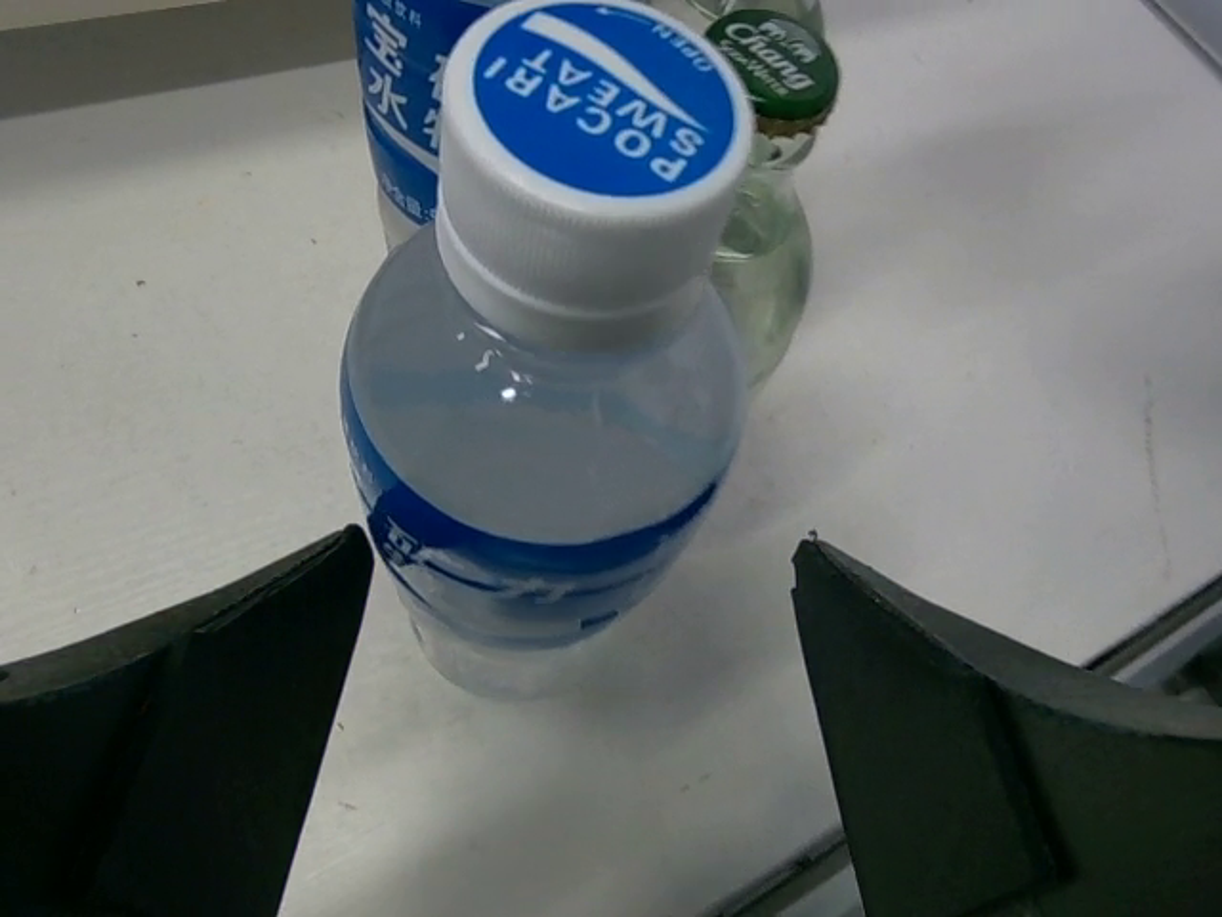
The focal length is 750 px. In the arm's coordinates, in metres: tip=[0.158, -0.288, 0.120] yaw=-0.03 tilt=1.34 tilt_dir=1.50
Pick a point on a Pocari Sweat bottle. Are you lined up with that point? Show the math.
Pocari Sweat bottle: pixel (547, 438)
Where the gripper would land if lowered straight down: (578, 552)
Error right in the picture ≈ -0.014 m
Error up in the picture ≈ -0.007 m, after correcting for the viewing angle (in raw pixels, the point is above the landing spot)
Picture right, in the arm's axes = (cos(yaw), sin(yaw)) = (cos(-0.03), sin(-0.03)) = (1.000, -0.030)
Picture up, in the arm's axes = (-sin(yaw), cos(yaw)) = (0.030, 1.000)
Move = error right × picture right + error up × picture up = -0.014 × (1.000, -0.030) + (-0.007) × (0.030, 1.000) = (-0.014, -0.007) m
Target = tip + move = (0.158, -0.288) + (-0.014, -0.007) = (0.144, -0.295) m
Distance to move = √((-0.014)² + (-0.007)²) = 0.016 m
Lined up (within 0.02 m)? 0.016 < 0.02, so yes
